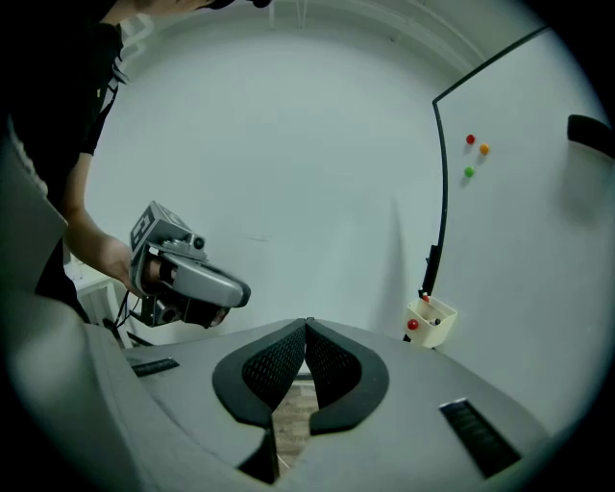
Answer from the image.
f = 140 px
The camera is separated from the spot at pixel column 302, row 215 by 29.2in.
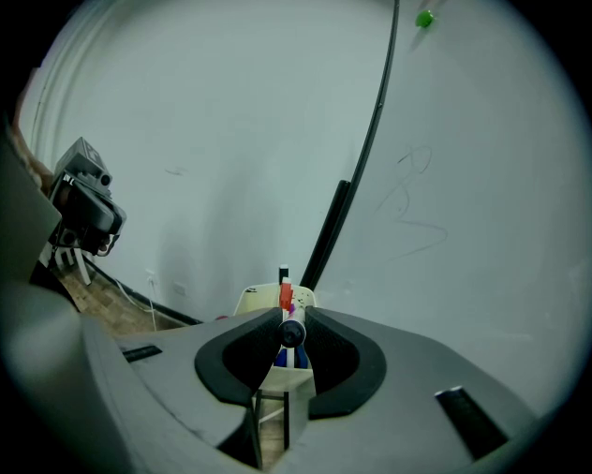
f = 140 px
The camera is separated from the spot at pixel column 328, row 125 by 19.7in.
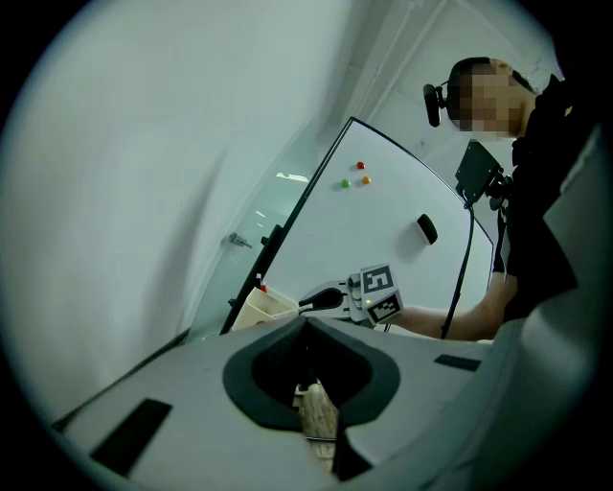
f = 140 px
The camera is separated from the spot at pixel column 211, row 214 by 27.7in.
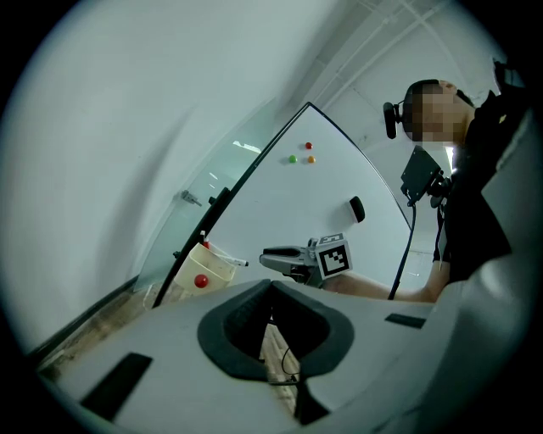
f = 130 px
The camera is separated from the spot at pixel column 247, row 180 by 15.5in.
